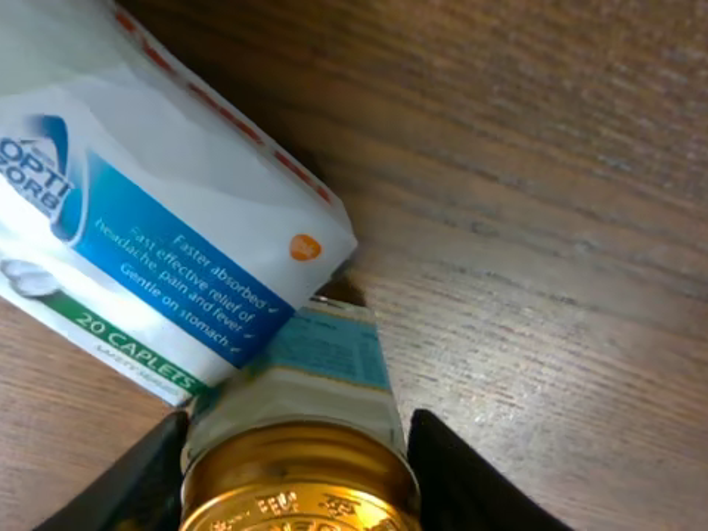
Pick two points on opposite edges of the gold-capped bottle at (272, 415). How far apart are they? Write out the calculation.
Real size ≈ 3.6 cm
Edge pixels: (193, 415), (398, 415)
Size in the image = 398 − 193 = 205 px
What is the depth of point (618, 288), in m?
0.11
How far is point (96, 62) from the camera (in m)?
0.07
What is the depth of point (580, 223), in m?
0.10
